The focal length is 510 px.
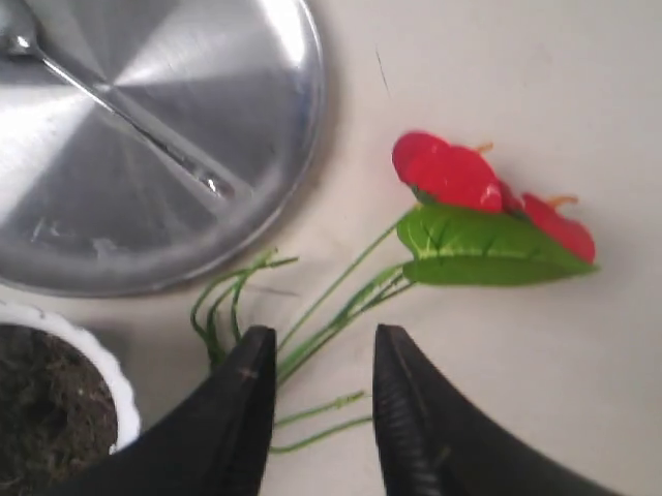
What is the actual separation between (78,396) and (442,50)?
30.5cm

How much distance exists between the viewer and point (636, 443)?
1.221 feet

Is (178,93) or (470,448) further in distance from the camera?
(178,93)

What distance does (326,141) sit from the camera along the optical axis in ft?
1.098

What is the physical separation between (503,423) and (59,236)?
307 mm

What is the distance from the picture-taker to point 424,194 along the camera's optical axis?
0.298 metres

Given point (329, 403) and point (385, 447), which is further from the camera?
point (329, 403)

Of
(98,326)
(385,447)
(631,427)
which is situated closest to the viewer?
(385,447)

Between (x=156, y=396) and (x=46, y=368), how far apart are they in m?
0.077

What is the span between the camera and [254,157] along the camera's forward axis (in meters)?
0.320

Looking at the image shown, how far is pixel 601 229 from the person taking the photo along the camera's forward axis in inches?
14.76

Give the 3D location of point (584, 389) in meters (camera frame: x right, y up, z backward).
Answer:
(0.181, -0.115, -0.364)

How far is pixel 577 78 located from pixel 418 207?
182 millimetres

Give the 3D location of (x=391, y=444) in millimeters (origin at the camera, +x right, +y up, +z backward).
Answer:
(12, -42, -99)

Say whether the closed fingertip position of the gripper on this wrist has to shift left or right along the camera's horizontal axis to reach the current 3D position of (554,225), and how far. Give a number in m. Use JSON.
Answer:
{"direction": "right", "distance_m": 0.130}

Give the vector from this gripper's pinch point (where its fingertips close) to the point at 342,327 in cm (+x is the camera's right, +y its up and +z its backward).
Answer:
(0.9, -3.3, -20.8)

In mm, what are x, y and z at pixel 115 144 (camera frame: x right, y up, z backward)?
(-128, 49, -306)

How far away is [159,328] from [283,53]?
0.612ft

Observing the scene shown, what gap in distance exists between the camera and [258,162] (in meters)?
0.319

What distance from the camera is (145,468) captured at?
2.52 inches

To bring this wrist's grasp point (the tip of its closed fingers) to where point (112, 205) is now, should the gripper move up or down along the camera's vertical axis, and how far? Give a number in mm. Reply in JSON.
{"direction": "up", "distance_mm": 45}

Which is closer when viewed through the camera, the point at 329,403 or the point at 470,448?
the point at 470,448

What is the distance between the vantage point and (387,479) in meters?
0.105

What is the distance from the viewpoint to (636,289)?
1.242ft

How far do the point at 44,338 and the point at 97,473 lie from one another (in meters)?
0.209

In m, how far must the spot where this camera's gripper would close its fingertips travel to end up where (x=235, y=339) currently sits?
0.204

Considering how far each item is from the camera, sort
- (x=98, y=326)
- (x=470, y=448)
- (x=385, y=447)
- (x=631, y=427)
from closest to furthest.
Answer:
1. (x=470, y=448)
2. (x=385, y=447)
3. (x=98, y=326)
4. (x=631, y=427)
